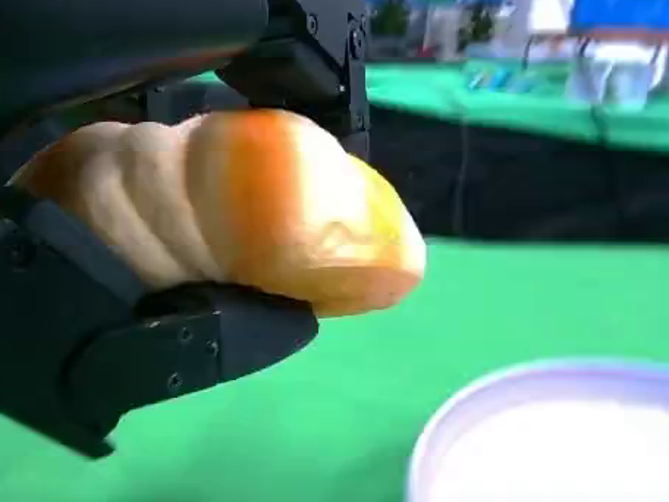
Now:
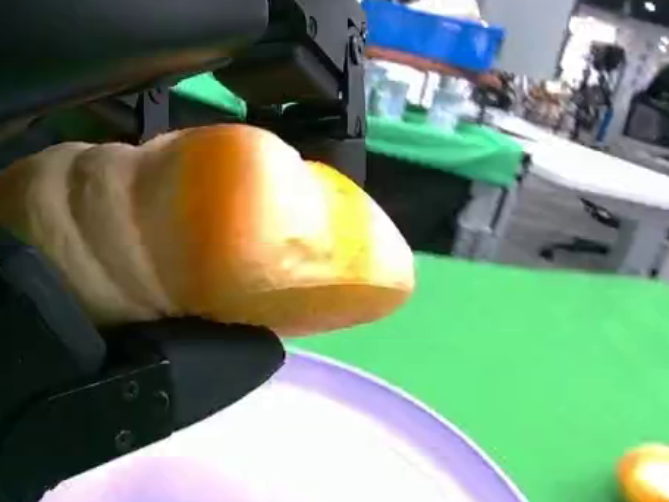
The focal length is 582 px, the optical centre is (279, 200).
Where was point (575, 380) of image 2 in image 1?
out of view
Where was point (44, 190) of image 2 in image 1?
moved
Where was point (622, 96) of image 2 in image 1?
out of view
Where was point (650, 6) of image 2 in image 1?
out of view
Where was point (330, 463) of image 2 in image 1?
out of view
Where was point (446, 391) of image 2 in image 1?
out of view
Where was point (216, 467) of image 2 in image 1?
out of view
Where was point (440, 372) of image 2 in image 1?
out of view
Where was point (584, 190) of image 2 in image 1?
out of view
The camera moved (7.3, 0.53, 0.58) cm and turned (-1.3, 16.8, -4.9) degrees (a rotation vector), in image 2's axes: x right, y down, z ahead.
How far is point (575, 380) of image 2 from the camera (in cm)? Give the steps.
Match in image 1: out of view, so can't triangulate
Estimated depth ≈ 36.8 cm
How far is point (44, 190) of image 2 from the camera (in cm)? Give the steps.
Match in image 1: it moved, so can't triangulate
Estimated depth ≈ 9.5 cm
